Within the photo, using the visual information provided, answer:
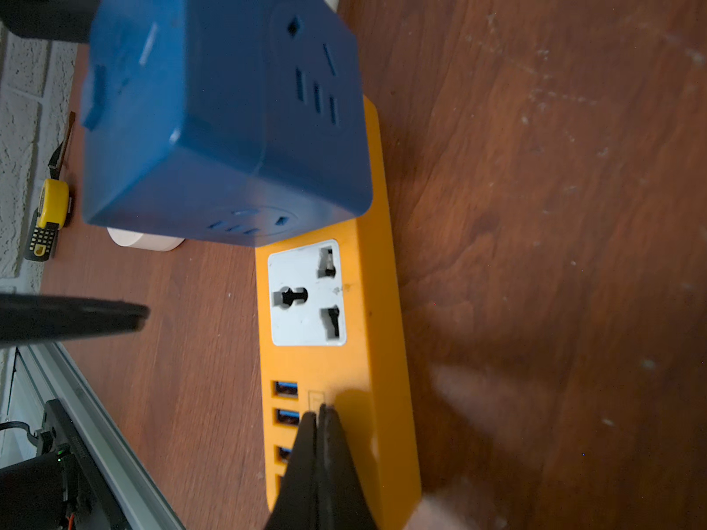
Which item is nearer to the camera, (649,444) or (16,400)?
(649,444)

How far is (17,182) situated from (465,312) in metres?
0.608

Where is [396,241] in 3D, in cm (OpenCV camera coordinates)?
(1.6, -0.9, 12.0)

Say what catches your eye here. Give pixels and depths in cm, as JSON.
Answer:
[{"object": "orange plastic socket strip", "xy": [366, 321], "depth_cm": 9.3}, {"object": "blue plastic cube plug", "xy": [225, 120], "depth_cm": 5.1}]

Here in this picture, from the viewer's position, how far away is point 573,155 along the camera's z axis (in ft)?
0.314

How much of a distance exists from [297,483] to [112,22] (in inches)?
4.29

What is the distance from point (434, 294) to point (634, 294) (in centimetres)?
5.2

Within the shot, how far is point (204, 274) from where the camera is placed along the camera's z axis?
0.182 metres

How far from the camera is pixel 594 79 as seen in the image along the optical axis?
0.094 m

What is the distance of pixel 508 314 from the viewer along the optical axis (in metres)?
0.101

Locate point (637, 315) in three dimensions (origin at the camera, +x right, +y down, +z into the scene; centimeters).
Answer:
(7.5, 1.3, 8.7)

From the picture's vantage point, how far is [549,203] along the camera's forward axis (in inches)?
3.85

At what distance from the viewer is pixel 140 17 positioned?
56mm

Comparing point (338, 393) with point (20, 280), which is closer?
point (338, 393)

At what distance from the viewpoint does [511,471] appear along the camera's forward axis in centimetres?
9.9

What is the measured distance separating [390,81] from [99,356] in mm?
325

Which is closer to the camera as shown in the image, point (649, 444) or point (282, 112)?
point (282, 112)

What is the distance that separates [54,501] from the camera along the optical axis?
0.237m
